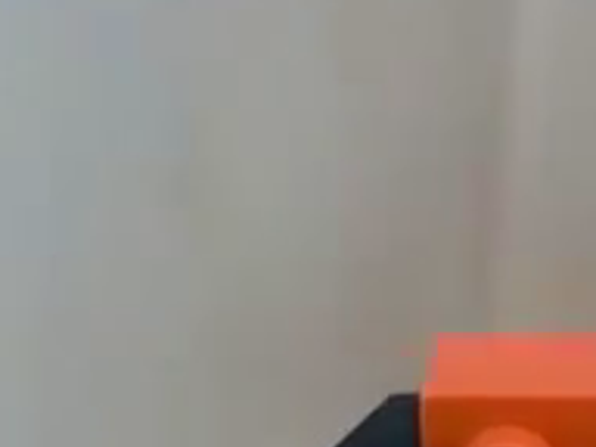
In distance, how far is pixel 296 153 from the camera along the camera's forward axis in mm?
164

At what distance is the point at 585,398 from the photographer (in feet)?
0.28

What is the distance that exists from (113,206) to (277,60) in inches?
1.38

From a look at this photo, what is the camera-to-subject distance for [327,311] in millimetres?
163

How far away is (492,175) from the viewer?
0.520 ft

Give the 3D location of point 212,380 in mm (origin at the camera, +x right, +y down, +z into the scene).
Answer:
(-13, 25, 167)

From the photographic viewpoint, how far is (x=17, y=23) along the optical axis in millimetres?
172

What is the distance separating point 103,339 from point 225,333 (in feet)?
0.06

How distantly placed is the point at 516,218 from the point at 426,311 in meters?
0.02

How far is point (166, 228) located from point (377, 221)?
0.111 feet

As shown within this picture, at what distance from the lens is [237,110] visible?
166mm

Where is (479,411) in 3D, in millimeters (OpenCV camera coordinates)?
(16, 17, 87)

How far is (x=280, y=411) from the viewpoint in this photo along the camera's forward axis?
165 mm

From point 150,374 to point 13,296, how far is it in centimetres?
2.5

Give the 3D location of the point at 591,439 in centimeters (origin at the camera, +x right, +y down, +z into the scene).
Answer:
(2.6, 1.9, 8.4)

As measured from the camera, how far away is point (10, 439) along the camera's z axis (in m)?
0.17

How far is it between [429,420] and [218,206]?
83 millimetres

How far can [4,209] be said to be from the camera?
0.17 metres
